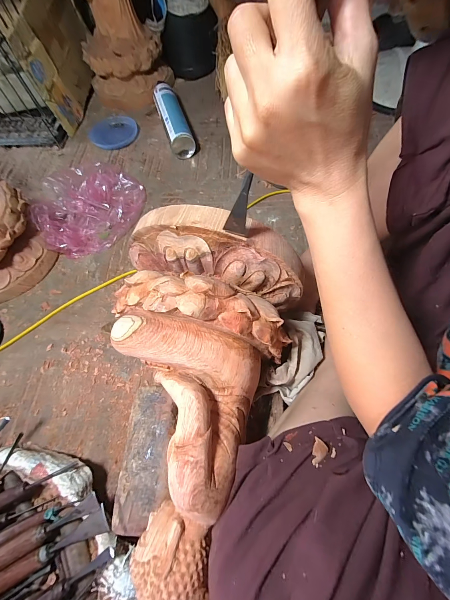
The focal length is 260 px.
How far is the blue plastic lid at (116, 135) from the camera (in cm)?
75.3
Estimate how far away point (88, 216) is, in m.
0.569
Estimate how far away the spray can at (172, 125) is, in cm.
74.1
